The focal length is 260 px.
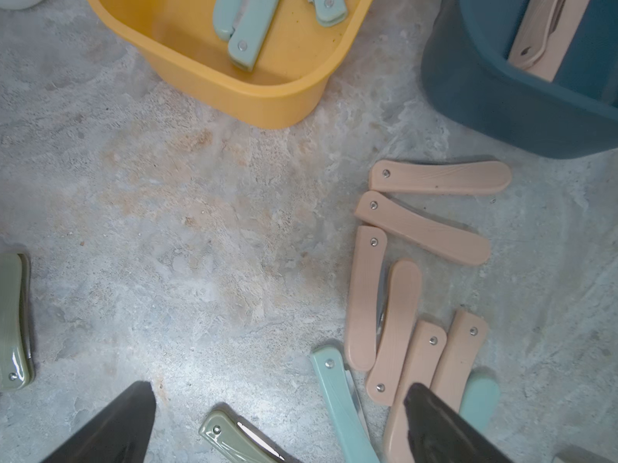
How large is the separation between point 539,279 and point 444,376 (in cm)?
10.3

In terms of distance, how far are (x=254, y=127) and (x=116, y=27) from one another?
0.330ft

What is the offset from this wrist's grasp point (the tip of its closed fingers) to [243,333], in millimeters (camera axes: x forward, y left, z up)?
(105, 41, -20)

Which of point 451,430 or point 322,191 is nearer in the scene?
point 451,430

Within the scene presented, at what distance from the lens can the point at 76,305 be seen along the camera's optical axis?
18.6 cm

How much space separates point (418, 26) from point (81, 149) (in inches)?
11.47

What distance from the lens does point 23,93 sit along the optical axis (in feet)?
0.643

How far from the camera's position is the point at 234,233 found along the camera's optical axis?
203 mm

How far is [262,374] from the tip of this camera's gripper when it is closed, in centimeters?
11.7

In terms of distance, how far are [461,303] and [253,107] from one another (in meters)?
0.202

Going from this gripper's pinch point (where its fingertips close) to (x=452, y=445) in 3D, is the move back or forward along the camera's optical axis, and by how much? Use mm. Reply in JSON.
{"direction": "back", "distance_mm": 21}

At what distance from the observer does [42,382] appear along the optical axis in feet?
0.584

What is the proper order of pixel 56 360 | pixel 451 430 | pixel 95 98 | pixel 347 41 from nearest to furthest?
pixel 451 430 → pixel 347 41 → pixel 56 360 → pixel 95 98

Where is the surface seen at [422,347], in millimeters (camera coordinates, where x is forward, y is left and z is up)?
(198, -81, -80)

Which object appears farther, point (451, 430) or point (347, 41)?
point (347, 41)

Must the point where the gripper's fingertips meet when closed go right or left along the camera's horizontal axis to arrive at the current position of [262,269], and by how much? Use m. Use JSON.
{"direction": "left", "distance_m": 0.026}

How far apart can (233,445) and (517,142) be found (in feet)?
0.974

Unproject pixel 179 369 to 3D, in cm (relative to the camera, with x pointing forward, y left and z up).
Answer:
(19.0, 10.3, -10.1)

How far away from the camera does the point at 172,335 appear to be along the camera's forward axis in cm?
19.1

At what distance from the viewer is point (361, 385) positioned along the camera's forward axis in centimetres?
20.1

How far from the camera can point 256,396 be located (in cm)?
19.3

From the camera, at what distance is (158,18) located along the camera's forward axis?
205 mm

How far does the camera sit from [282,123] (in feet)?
0.627

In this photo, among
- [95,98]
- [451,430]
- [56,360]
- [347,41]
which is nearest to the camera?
[451,430]

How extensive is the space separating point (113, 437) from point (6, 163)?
0.857 ft

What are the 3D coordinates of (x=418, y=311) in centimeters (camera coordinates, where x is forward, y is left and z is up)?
(21.0, -8.3, -5.8)

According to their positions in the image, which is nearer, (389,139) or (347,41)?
(347,41)
